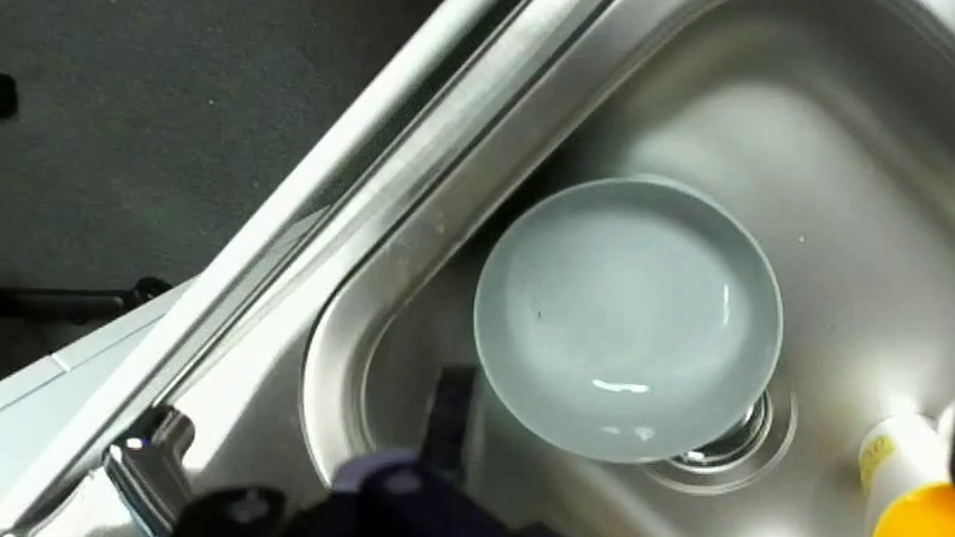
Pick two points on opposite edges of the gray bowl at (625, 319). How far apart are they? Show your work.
True span ≈ 18.1 cm
Opposite edges: (473, 320), (782, 320)
Span in pixels = 782 − 473 = 309 px
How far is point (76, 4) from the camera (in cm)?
128.0
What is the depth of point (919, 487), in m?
0.473
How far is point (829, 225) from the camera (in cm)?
54.5
